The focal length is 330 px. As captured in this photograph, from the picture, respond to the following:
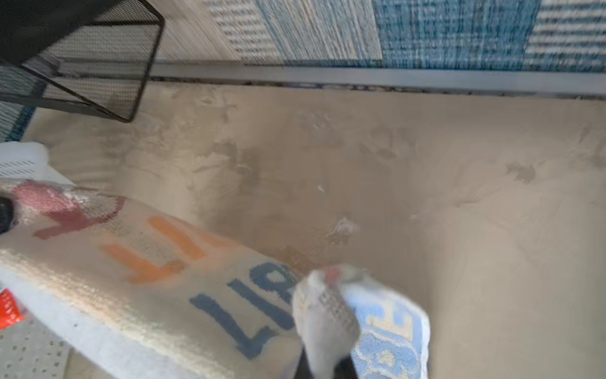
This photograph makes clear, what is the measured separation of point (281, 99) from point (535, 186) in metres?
0.278

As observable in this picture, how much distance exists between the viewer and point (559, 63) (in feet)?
0.975

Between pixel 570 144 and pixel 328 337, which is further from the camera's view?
pixel 570 144

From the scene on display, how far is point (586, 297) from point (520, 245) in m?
0.053

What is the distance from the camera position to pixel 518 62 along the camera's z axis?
311 millimetres

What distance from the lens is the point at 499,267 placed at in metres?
0.261

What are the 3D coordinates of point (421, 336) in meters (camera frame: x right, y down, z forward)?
(0.098, 0.112, 0.268)

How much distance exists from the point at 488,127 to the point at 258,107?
0.258m

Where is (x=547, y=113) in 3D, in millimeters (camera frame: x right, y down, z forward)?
(220, -64, 279)

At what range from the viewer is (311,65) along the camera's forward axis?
0.416 metres

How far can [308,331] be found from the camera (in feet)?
0.289

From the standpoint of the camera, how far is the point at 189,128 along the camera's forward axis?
1.450ft

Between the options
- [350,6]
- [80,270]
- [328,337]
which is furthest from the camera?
[350,6]

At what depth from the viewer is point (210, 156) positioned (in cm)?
41.3

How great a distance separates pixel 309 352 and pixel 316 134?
29.6 cm

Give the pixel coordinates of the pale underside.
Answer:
(146, 293)

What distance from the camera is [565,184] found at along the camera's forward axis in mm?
259
